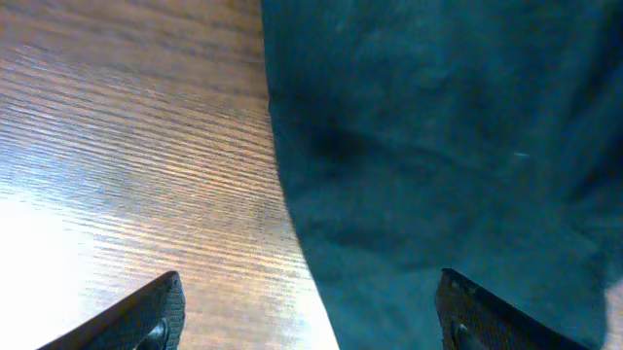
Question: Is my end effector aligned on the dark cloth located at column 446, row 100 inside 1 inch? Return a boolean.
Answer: false

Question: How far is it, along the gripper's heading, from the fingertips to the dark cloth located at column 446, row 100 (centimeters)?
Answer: approx. 5.5 centimeters

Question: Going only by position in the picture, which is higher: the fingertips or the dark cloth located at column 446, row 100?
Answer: the dark cloth located at column 446, row 100

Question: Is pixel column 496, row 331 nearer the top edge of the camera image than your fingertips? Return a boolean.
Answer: false

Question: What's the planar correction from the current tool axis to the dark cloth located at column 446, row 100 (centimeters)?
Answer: 5.4 centimeters right, 4.4 centimeters up

